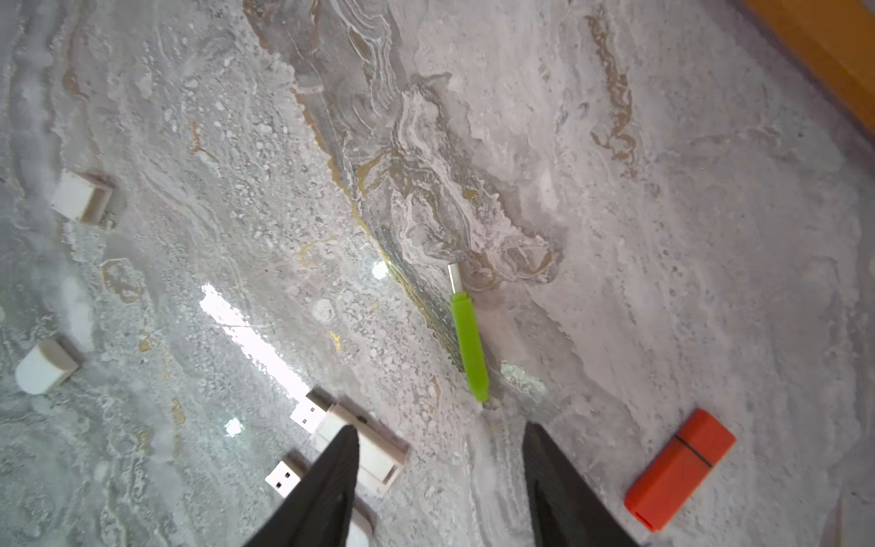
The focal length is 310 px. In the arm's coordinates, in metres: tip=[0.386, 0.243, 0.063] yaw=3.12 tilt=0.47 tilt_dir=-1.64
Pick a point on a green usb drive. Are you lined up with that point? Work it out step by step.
Green usb drive: at (466, 341)
Where the gripper would land: (436, 385)
Error right in the image ~ 0.011 m
Error up in the image ~ 0.024 m
Image right, in the arm's axes = (cos(yaw), sin(yaw)) = (cos(3.12), sin(3.12)) = (-1.000, 0.022)
Image up, in the arm's axes = (-sin(yaw), cos(yaw)) = (-0.022, -1.000)
Move = error right * image right + error up * image up = 0.011 * (-1.000, 0.022) + 0.024 * (-0.022, -1.000) = (-0.012, -0.024) m
New position = tip + move = (0.386, 0.243) + (-0.012, -0.024) = (0.374, 0.219) m
Distance to move = sqrt((-0.012)**2 + (-0.024)**2) = 0.027 m
Lined up (within 0.02 m)? 0.027 >= 0.02, so no
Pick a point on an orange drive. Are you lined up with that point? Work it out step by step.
Orange drive: at (678, 468)
Where the gripper would land: (436, 385)
Error right in the image ~ 0.108 m
Error up in the image ~ -0.031 m
Image right, in the arm's axes = (cos(yaw), sin(yaw)) = (cos(3.12), sin(3.12)) = (-1.000, 0.022)
Image up, in the arm's axes = (-sin(yaw), cos(yaw)) = (-0.022, -1.000)
Move = error right * image right + error up * image up = 0.108 * (-1.000, 0.022) + (-0.031) * (-0.022, -1.000) = (-0.107, 0.033) m
New position = tip + move = (0.386, 0.243) + (-0.107, 0.033) = (0.279, 0.276) m
Distance to move = sqrt((-0.107)**2 + 0.033**2) = 0.112 m
Lined up (within 0.02 m)? 0.112 >= 0.02, so no
